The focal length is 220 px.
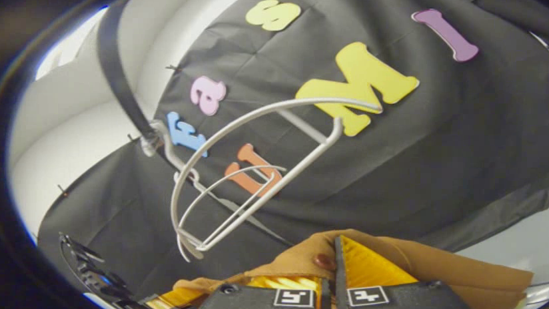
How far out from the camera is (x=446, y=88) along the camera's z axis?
0.612 metres

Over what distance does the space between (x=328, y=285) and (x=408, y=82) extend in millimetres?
850

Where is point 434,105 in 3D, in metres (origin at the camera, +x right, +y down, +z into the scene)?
(0.596, -0.244, 0.665)

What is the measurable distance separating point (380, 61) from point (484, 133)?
1.849ft

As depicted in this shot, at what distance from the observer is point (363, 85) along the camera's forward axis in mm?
771

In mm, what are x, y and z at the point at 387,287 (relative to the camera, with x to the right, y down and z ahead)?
(43, 60, 63)

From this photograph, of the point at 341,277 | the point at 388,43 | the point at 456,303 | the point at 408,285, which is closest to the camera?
the point at 456,303

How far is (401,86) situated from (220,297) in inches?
34.73

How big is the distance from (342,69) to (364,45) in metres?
0.139

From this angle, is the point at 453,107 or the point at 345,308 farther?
the point at 453,107

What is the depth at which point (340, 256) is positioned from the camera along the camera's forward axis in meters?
0.109

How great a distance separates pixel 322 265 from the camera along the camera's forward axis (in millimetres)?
101

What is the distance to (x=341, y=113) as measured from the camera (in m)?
0.882

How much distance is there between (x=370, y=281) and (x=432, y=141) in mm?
922

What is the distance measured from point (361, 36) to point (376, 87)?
237 mm

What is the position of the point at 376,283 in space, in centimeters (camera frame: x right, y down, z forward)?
(4.6, 6.8, 7.8)

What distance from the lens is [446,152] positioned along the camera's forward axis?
74.4 centimetres

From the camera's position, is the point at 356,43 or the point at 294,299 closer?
the point at 294,299

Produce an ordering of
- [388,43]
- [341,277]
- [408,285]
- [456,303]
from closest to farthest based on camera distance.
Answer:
[456,303], [408,285], [341,277], [388,43]

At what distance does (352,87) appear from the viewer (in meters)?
0.796

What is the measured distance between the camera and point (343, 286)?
76mm

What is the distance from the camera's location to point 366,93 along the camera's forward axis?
78.2 centimetres

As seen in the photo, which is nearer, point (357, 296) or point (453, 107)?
point (357, 296)
